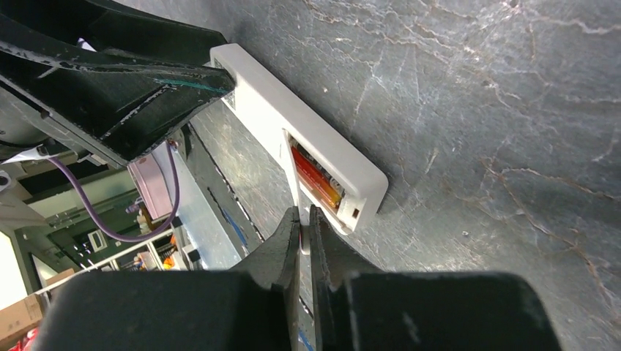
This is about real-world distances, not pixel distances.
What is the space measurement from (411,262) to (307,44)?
121 mm

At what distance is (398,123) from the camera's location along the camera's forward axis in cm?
13.2

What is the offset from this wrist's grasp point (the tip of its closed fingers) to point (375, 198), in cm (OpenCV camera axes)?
(3.2, -0.7, -0.1)

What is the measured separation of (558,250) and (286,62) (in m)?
0.150

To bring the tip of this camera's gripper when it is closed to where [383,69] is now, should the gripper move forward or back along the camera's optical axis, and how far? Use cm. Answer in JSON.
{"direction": "back", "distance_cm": 2.2}

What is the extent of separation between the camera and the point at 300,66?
0.170 meters

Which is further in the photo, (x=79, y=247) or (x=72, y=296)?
(x=79, y=247)

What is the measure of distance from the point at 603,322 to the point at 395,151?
0.088 metres

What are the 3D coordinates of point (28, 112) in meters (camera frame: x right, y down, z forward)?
(-0.147, -0.034, 0.165)

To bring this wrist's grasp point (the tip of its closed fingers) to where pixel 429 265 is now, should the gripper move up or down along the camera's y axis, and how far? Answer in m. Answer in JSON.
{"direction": "down", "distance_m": 0.026}

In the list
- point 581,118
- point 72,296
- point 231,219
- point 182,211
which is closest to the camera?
point 72,296

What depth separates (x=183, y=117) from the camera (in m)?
0.195

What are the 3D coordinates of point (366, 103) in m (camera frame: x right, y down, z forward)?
(0.026, -0.033, 0.142)

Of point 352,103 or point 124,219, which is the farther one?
point 124,219

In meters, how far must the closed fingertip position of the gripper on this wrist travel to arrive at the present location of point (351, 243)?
0.063

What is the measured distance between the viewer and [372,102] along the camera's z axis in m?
0.139

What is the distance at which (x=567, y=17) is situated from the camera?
77 mm

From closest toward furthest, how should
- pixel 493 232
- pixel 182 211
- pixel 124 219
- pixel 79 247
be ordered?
pixel 493 232 < pixel 182 211 < pixel 79 247 < pixel 124 219

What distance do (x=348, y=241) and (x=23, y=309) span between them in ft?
12.331

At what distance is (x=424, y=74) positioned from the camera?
4.46 inches

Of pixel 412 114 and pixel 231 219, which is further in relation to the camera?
pixel 231 219

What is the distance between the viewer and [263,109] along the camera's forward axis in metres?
0.177

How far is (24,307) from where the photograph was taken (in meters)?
2.758

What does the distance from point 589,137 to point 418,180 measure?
0.061 metres

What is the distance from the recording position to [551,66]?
0.271 feet

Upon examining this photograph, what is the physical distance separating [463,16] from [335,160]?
75mm

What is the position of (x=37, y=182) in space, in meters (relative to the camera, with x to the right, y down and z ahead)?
(-4.429, 0.106, 5.117)
